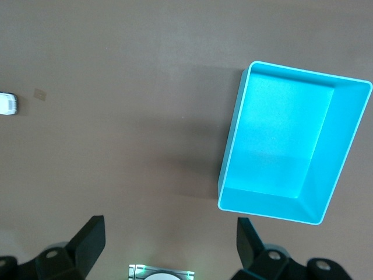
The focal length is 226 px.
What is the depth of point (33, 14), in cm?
50.0
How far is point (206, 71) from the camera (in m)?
0.52
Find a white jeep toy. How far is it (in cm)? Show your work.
Position in the image: (8, 104)
Opposite edges: (8, 93), (8, 115)
Size in pixels = 115 − 93 = 22 px
Actual size ≈ 5.1 cm
Distance from the camera = focal length × actual size / size in pixels = 226 × 5.1 / 22 = 52.4 cm
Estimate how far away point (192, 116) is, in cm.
54.9
